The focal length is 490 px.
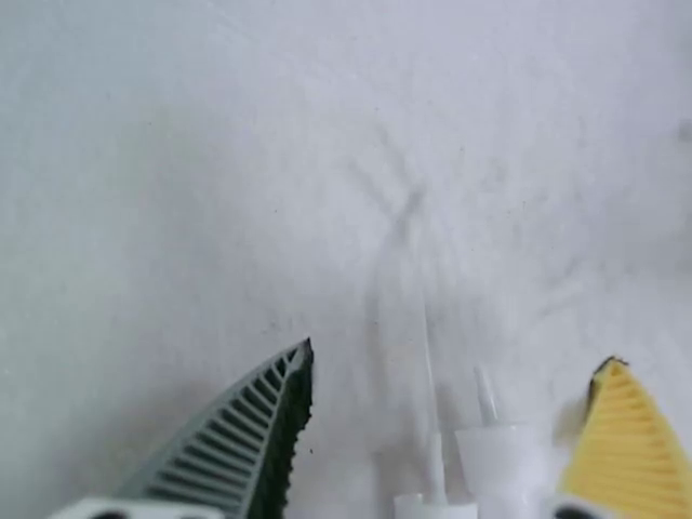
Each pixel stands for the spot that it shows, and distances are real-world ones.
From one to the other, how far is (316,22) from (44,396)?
0.192 meters

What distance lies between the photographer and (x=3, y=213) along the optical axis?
20.1 centimetres

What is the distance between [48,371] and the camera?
0.583ft

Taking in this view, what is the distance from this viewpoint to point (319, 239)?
0.190 metres

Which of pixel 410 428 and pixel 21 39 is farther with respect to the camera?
pixel 21 39

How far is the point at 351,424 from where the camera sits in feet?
0.542

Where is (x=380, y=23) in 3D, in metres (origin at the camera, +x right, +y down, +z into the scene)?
(0.015, -0.111, 0.226)

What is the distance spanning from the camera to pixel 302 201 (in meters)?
0.196

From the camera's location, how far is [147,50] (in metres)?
0.225

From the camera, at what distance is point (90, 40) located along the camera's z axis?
0.228 metres

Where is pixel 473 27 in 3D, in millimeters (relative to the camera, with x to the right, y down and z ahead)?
(57, -107, 223)

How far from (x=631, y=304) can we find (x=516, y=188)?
59mm

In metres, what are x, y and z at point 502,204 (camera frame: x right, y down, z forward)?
(0.061, -0.023, 0.191)

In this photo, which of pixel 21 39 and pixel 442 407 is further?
pixel 21 39

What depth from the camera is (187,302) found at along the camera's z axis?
0.184 m

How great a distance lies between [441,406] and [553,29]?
0.568ft

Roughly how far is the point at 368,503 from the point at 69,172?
175mm

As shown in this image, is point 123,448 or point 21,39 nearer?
point 123,448

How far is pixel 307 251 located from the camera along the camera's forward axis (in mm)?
188

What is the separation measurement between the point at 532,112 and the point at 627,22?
0.222 feet

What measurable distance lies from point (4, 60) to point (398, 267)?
0.207 meters
